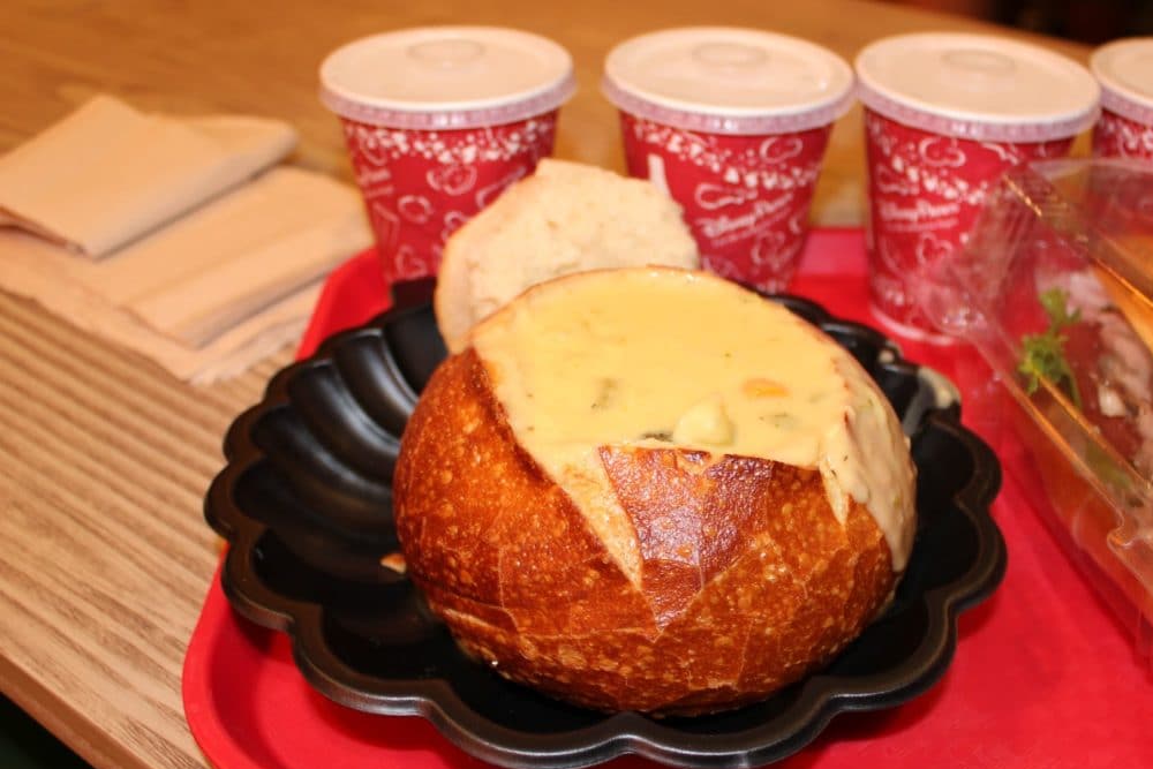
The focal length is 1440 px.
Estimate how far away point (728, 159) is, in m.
0.56
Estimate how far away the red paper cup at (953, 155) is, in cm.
55.8
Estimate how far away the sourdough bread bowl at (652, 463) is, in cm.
40.1
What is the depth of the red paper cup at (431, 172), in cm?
56.0
